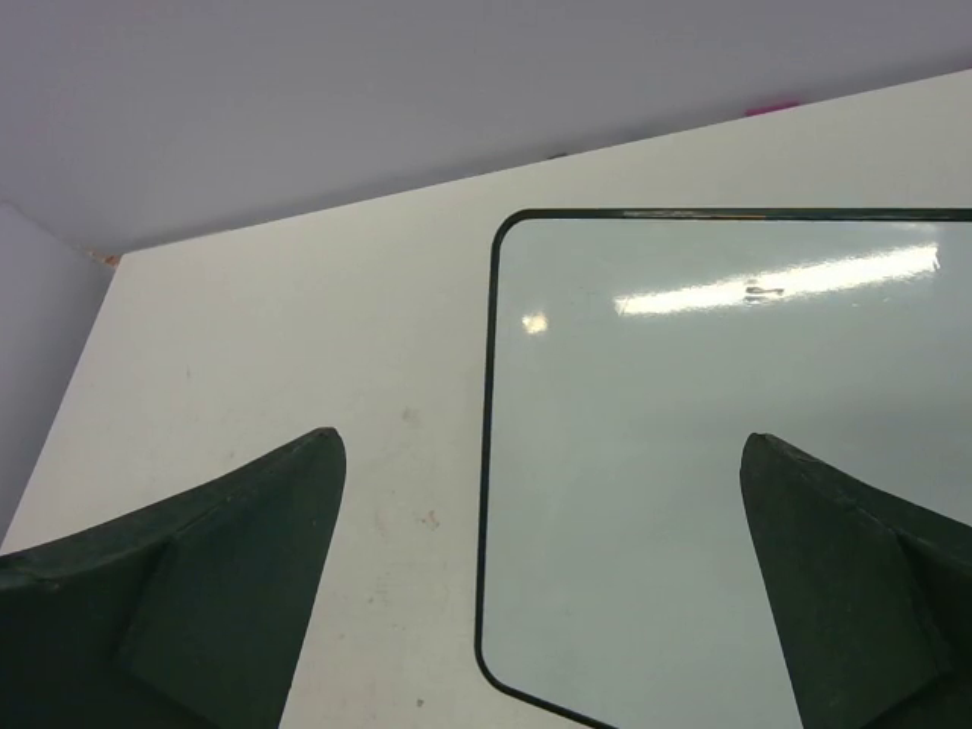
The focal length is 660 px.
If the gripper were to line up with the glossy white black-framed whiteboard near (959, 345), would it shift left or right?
Going by the photo, right.
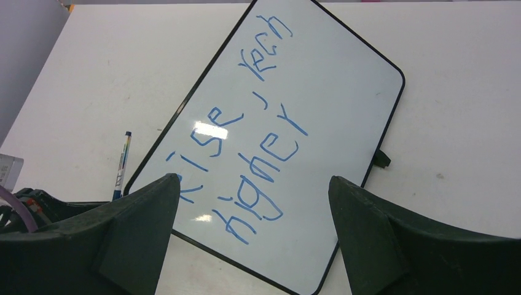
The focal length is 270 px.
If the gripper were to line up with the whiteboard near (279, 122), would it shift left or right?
Going by the photo, right.
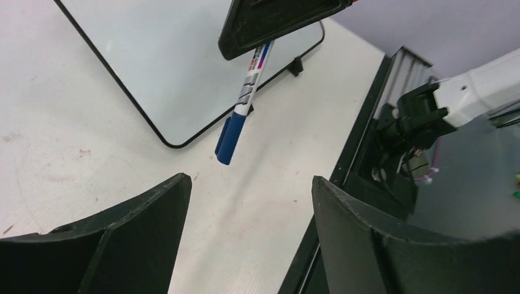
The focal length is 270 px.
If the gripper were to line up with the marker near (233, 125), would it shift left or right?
Going by the photo, left.
